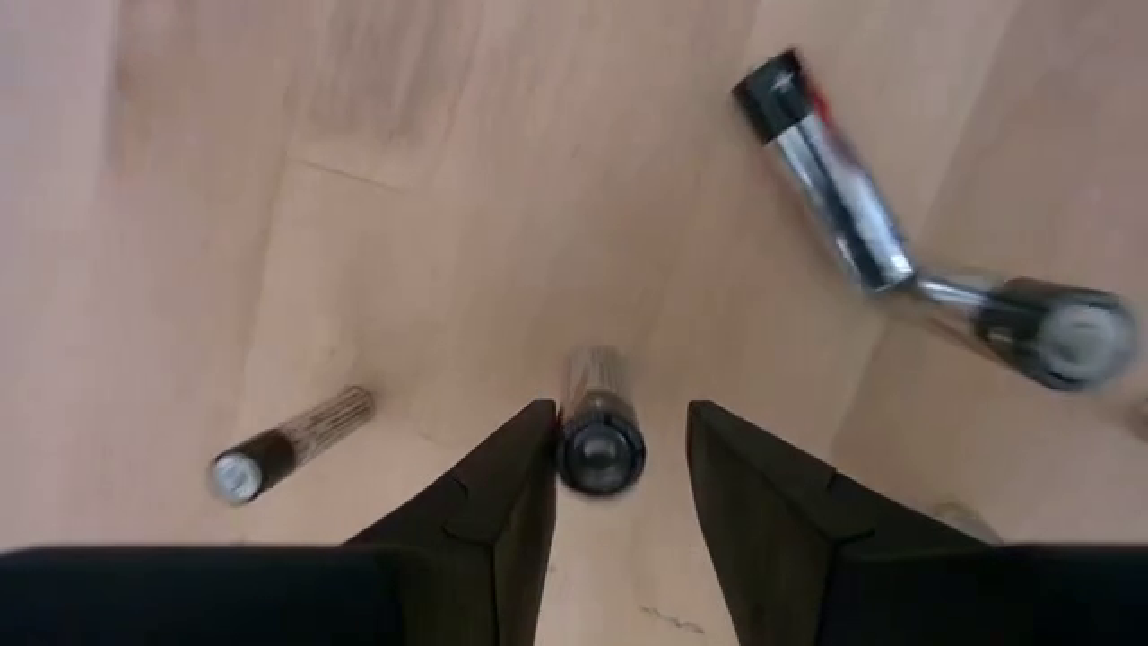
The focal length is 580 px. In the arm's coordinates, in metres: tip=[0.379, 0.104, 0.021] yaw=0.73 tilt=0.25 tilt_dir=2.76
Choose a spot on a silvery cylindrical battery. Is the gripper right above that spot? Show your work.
Silvery cylindrical battery: pixel (260, 460)
Going straight down, the gripper lands at: (632, 430)
Offset right in the picture ≈ -0.066 m
Offset up in the picture ≈ -0.003 m
Picture right, in the arm's axes = (cos(yaw), sin(yaw)) = (cos(0.73), sin(0.73)) = (0.745, 0.667)
Picture up, in the arm's axes = (-sin(yaw), cos(yaw)) = (-0.667, 0.745)
Move = offset right · picture right + offset up · picture up = -0.066 · (0.745, 0.667) + (-0.003) · (-0.667, 0.745) = (-0.047, -0.046) m
New position = tip + move = (0.379, 0.104) + (-0.047, -0.046) = (0.332, 0.058) m
Distance to move = √((-0.047)² + (-0.046)²) = 0.066 m
Lined up (within 0.02 m)? 0.066 ≥ 0.02, so no
